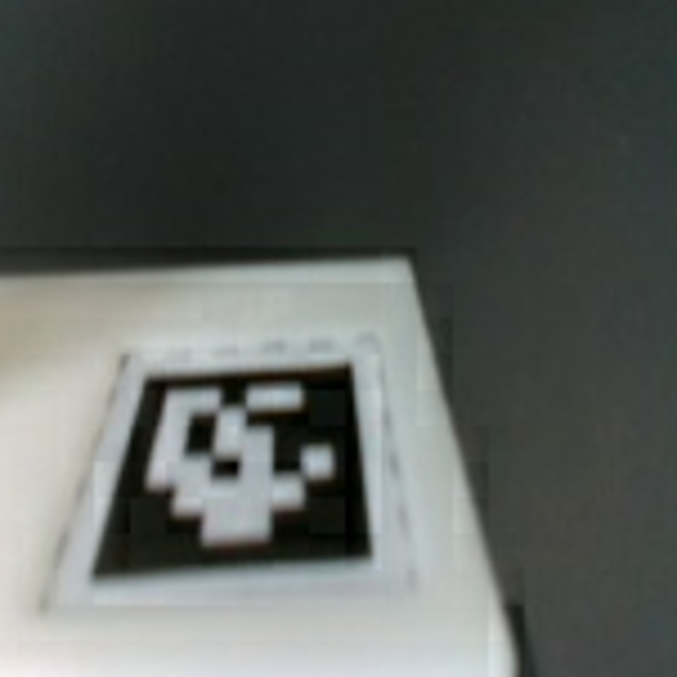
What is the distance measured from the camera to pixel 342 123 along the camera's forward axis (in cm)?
14.3

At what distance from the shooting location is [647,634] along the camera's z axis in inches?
6.76

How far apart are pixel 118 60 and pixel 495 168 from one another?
0.254ft

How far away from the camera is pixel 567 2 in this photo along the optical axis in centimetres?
14.1

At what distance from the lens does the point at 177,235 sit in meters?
0.146

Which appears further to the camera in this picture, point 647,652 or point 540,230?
point 647,652

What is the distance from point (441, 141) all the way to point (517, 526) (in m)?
0.054

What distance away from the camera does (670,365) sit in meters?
0.158

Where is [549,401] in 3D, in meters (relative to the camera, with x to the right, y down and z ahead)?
(0.046, 0.008, 0.158)

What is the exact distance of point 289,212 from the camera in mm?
146

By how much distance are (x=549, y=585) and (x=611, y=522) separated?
1.6 centimetres

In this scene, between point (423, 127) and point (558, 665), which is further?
point (558, 665)

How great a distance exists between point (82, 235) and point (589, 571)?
121mm

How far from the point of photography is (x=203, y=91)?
0.460 ft

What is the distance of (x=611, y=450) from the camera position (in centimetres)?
16.1

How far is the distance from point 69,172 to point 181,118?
2.4 cm

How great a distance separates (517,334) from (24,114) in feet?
0.347

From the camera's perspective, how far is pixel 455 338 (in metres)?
0.154

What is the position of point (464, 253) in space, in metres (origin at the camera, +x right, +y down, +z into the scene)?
(0.027, -0.010, 0.150)

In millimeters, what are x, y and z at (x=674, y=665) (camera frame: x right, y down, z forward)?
(80, 44, 174)
